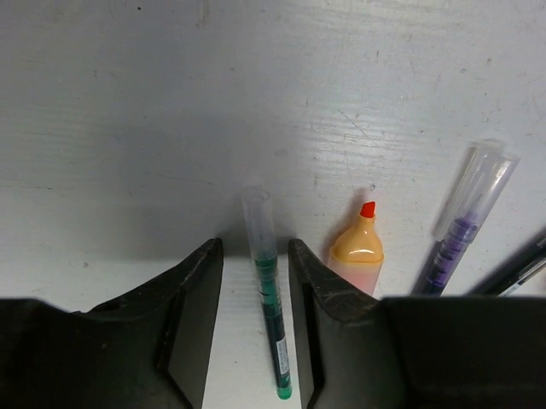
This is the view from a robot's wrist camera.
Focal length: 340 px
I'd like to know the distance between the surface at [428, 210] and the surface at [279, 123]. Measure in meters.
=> Roughly 0.076 m
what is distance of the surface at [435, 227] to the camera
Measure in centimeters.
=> Roughly 14.8 cm
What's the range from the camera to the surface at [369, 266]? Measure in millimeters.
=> Roughly 143 mm
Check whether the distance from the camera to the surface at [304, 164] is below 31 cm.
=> Yes
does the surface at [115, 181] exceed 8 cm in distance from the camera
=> Yes
